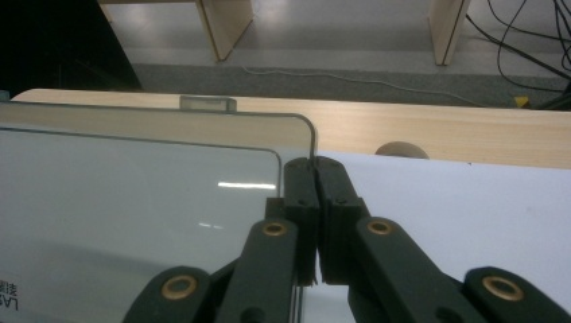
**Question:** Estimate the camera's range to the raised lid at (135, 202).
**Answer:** 189 millimeters

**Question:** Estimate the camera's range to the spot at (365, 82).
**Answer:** 1455 millimeters

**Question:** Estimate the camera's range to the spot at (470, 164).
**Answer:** 238 millimeters

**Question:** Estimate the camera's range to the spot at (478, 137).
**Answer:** 283 millimeters

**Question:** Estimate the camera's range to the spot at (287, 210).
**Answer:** 77 millimeters

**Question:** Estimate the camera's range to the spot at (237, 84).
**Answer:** 1555 millimeters

